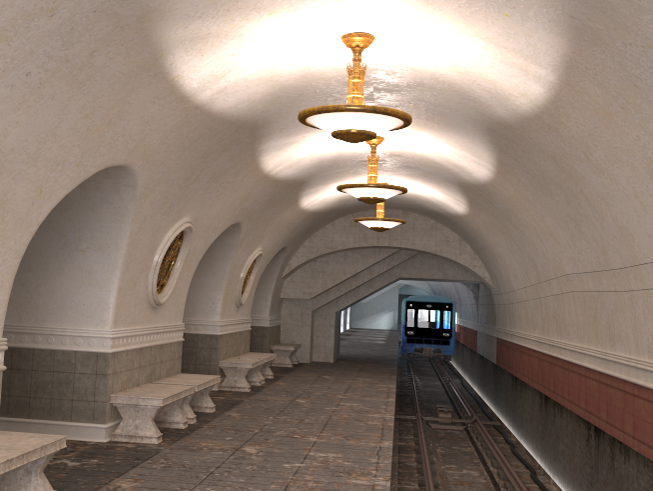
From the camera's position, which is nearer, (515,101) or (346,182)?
(515,101)

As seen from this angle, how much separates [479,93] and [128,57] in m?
3.81

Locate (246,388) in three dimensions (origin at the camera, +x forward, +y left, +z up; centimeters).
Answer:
(1567, 143, -252)

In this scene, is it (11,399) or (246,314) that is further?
(246,314)

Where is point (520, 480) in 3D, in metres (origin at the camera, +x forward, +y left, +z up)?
(13.20, -2.81, -3.41)

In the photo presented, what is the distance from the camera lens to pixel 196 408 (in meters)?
12.6

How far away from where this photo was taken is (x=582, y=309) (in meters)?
11.8

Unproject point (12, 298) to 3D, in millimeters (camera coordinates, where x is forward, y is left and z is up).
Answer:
(9869, 3559, -602)

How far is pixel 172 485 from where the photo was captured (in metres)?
7.70

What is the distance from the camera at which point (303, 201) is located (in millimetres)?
17035

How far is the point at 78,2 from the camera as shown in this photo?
544 cm

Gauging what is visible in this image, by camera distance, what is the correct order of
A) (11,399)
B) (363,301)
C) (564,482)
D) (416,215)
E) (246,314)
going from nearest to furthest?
(11,399)
(564,482)
(246,314)
(416,215)
(363,301)

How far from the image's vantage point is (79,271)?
9776 millimetres

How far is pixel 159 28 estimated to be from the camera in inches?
254

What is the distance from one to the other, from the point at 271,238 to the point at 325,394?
3555 mm

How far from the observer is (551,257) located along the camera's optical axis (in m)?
13.0

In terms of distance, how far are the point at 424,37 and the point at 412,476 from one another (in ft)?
27.9

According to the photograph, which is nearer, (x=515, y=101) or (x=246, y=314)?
(x=515, y=101)

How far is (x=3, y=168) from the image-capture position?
624 cm

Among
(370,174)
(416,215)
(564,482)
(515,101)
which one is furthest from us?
(416,215)

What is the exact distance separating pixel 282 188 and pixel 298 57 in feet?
21.0

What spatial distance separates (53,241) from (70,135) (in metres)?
3.10

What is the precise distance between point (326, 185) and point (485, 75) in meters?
8.43
